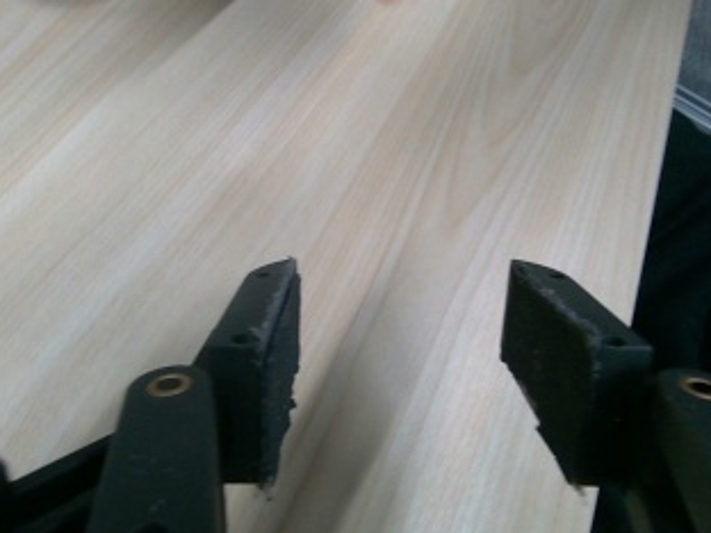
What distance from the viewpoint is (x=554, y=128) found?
196mm

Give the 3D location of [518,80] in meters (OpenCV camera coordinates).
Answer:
(0.067, -0.076, 0.202)

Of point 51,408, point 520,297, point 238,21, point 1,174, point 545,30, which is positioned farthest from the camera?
point 545,30

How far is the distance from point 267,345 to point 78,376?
7.8 cm

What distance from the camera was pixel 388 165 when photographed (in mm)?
172

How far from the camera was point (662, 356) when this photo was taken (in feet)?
0.732

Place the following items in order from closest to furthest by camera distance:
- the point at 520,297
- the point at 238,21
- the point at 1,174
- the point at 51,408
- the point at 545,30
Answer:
the point at 520,297
the point at 51,408
the point at 1,174
the point at 238,21
the point at 545,30

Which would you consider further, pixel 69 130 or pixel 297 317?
pixel 69 130

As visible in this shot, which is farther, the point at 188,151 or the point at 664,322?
the point at 664,322

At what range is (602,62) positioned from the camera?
218mm

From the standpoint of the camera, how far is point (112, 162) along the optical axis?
151mm

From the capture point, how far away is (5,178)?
0.142m

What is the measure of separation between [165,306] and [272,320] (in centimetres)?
6.9

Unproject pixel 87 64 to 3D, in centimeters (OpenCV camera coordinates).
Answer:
(-8.8, -6.6, 16.2)

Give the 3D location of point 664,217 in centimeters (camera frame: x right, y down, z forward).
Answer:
(17.9, -2.8, 28.3)

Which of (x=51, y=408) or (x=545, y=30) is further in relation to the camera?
(x=545, y=30)

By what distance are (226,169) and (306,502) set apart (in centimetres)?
10.1

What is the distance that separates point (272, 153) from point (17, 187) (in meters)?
0.074

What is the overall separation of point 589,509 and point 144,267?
5.66 inches

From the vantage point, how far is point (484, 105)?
7.57 inches

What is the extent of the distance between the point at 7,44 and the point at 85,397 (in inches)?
4.67

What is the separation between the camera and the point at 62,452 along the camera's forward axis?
4.66 inches

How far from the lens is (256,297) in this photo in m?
0.087
